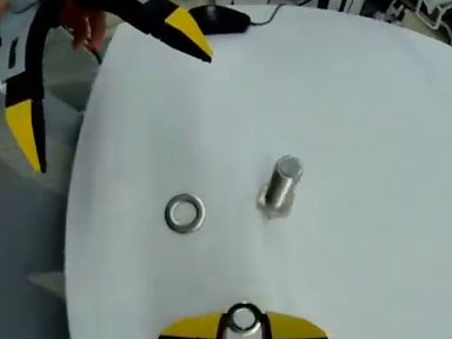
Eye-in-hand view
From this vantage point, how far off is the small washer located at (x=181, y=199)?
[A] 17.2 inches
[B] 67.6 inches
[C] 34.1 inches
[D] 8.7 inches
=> [D] 8.7 inches
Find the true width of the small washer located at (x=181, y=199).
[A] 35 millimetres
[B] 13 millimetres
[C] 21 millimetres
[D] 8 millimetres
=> [A] 35 millimetres
